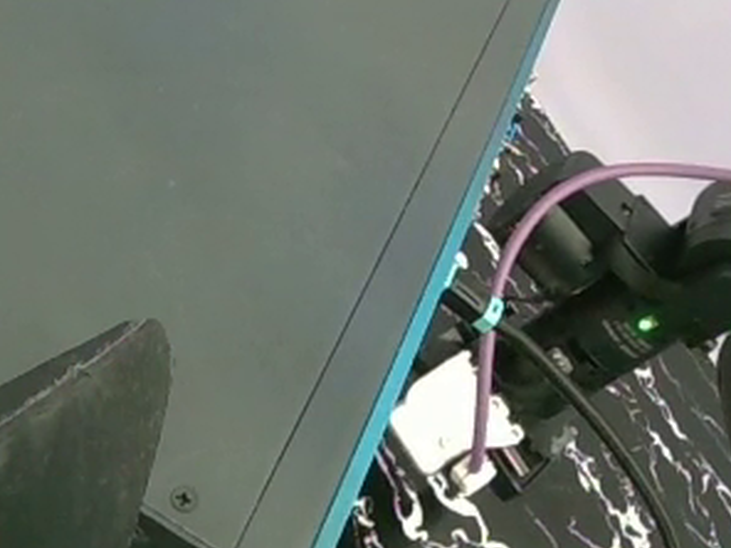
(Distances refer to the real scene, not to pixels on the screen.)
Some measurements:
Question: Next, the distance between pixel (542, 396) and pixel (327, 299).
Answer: Around 333 millimetres, point to point.

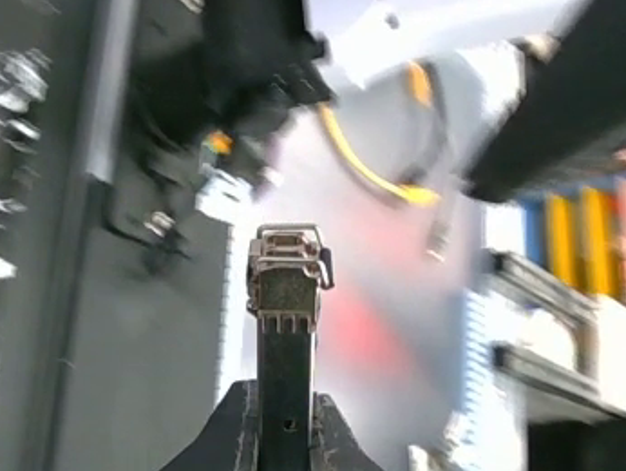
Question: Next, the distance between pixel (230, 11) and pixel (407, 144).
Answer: Around 364 millimetres, point to point.

